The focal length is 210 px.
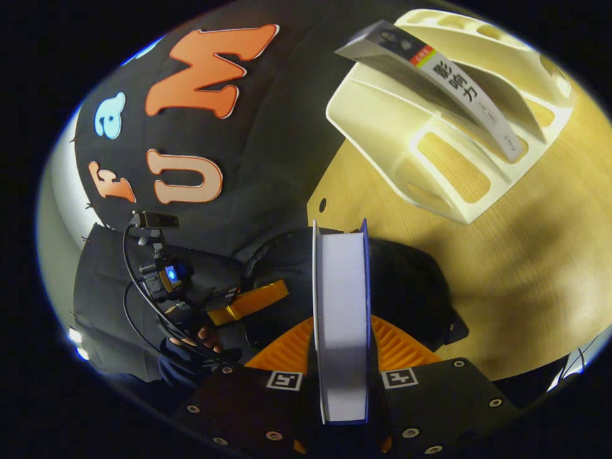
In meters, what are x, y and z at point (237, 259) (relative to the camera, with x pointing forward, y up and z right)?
(1.180, -0.203, -0.420)

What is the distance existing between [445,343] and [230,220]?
0.98m

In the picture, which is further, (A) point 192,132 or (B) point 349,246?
(A) point 192,132

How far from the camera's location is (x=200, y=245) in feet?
3.65

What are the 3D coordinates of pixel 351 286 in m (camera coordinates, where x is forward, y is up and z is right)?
(0.120, -0.040, 0.028)

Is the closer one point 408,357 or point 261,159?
point 408,357

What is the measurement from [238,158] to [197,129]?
0.657 ft

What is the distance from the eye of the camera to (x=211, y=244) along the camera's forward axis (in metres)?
1.13

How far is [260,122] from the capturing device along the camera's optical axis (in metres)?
0.53

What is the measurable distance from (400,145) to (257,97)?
1.351 ft

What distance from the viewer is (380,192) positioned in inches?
17.11

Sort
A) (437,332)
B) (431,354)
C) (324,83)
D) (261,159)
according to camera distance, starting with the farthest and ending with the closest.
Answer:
(261,159)
(324,83)
(437,332)
(431,354)

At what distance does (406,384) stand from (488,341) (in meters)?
0.24

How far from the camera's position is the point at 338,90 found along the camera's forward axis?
0.878 feet

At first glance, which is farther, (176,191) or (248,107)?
(176,191)

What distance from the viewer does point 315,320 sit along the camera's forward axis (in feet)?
0.37

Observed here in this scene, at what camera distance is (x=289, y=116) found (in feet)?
1.73

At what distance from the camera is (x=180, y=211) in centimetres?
84.4

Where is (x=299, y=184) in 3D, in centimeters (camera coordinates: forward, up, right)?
(81.6, 20.8, -3.0)

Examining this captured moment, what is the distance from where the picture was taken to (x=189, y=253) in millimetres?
1093

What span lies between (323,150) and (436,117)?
0.44 meters

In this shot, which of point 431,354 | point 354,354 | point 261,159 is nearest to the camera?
point 431,354

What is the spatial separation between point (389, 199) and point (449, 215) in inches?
7.32
